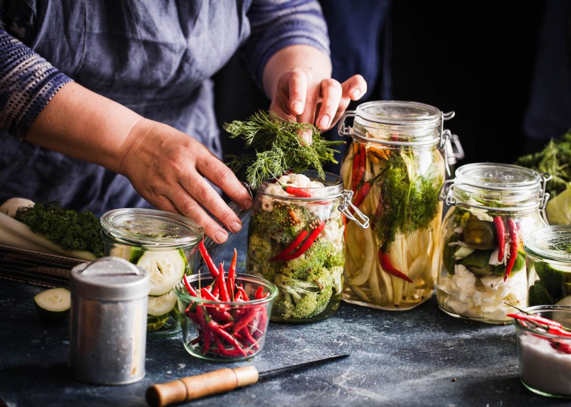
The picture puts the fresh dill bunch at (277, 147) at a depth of 41.5 inches.
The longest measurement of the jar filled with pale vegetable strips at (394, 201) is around 8.6 inches.
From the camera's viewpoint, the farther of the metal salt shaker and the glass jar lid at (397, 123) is the glass jar lid.
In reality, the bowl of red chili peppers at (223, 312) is 3.5 inches wide.
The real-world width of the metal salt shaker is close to 2.5 inches.
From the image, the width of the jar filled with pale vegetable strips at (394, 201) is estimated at 3.6 inches.
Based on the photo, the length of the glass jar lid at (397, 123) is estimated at 4.6 inches.
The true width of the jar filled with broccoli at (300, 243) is 4.6 inches.
